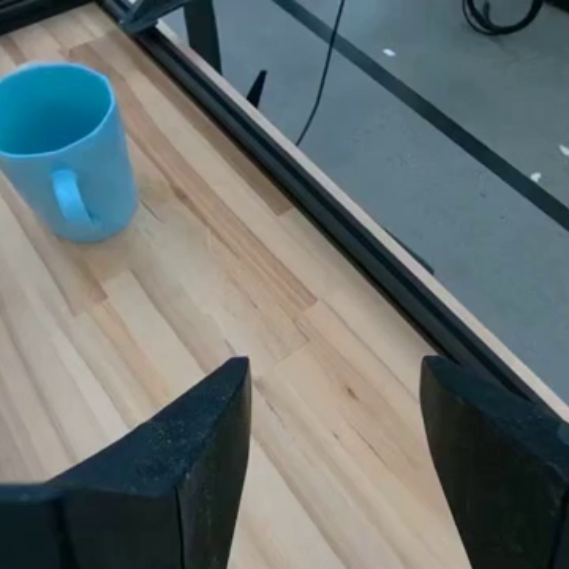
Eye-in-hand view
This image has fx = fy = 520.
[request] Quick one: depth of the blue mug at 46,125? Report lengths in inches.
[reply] 14.5 inches
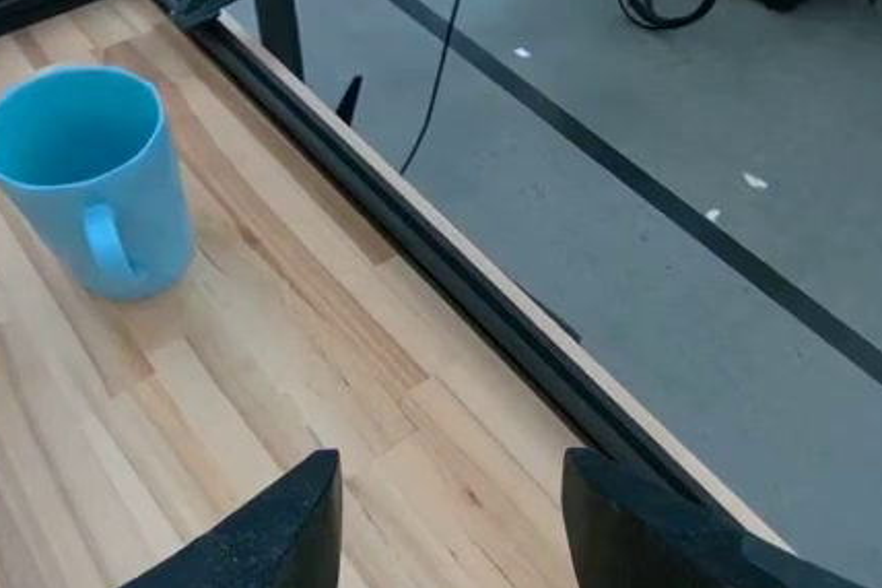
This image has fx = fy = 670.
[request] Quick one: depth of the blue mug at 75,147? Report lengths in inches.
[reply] 14.5 inches
